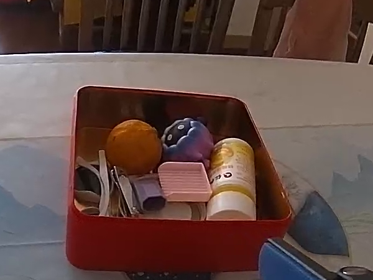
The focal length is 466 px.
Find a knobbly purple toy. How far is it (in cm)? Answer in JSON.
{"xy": [187, 140], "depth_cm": 44.1}
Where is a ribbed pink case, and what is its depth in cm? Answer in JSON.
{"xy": [186, 182], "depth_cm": 41.0}
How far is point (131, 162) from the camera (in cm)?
43.0
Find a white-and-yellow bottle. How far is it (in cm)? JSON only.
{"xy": [232, 179], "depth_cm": 40.1}
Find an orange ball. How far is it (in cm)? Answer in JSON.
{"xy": [136, 148], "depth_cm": 42.9}
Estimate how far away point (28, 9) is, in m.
2.620
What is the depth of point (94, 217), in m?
0.336
